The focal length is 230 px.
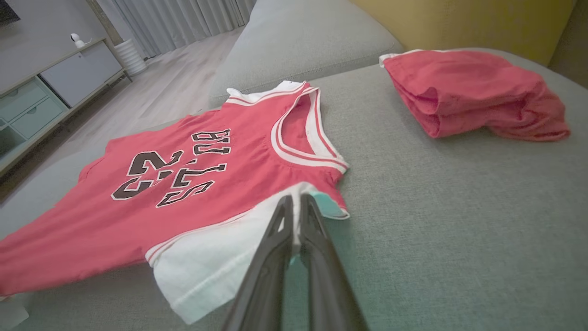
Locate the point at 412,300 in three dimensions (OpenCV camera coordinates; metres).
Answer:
(0.081, 0.080, 0.153)

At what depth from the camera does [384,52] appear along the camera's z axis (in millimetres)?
538

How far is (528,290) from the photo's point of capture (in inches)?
5.41

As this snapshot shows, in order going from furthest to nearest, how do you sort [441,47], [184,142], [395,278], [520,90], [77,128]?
1. [77,128]
2. [441,47]
3. [184,142]
4. [520,90]
5. [395,278]

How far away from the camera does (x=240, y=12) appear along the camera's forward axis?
2985mm

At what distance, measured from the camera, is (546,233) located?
154mm

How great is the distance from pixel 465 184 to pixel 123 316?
1.075ft

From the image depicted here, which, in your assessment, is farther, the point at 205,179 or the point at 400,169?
the point at 205,179

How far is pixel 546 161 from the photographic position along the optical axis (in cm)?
19.0

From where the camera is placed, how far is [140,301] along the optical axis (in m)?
0.203

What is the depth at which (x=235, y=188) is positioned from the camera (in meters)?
0.239

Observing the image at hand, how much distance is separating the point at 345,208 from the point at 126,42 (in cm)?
357.3

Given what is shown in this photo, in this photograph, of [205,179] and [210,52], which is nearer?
[205,179]

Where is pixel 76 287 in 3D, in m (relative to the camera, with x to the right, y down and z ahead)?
(-0.235, 0.112, 0.233)

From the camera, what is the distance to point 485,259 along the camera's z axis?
155 millimetres

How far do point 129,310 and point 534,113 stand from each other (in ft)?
1.331

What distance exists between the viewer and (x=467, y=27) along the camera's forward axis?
0.453m

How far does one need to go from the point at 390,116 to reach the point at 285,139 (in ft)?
0.431

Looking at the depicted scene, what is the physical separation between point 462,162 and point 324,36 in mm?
566

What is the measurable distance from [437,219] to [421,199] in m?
0.021

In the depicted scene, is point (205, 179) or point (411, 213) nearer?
point (411, 213)

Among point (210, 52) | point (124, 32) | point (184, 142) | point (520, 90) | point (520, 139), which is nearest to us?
point (520, 90)

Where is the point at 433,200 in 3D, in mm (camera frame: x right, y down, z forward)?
(119, 14, 192)
